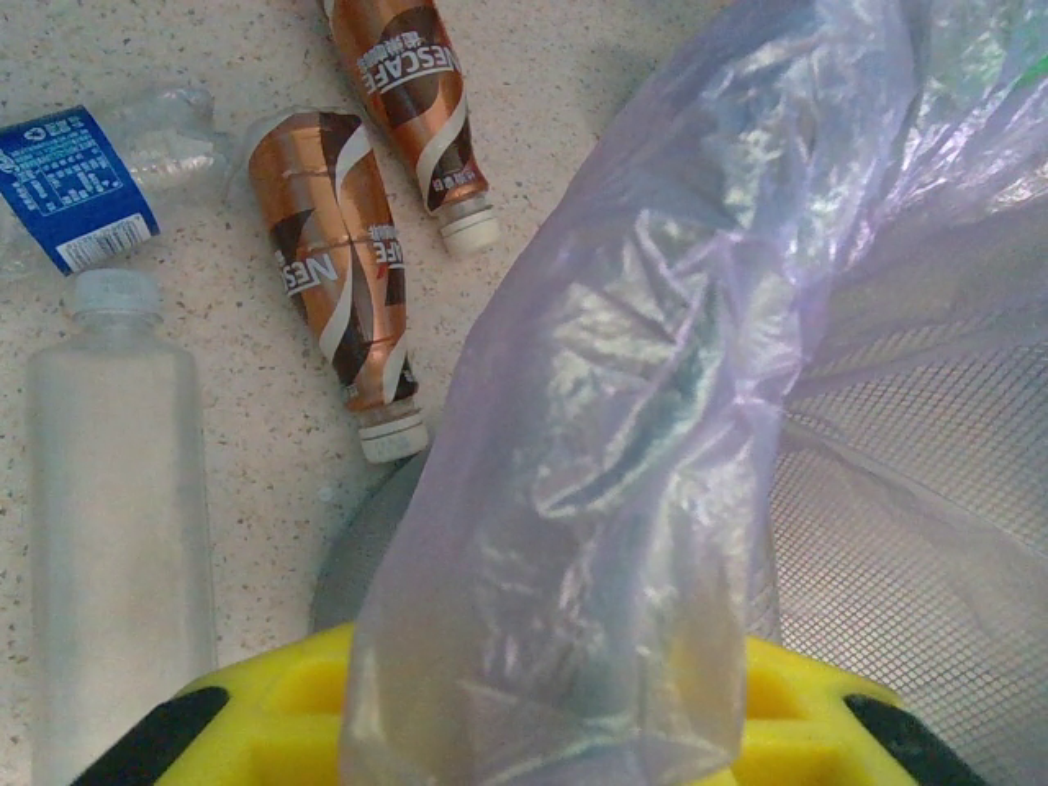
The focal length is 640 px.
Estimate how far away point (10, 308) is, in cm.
27.1
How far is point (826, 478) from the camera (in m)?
0.261
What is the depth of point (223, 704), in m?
0.060
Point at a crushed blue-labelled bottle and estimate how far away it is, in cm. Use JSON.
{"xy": [82, 154], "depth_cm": 24.0}
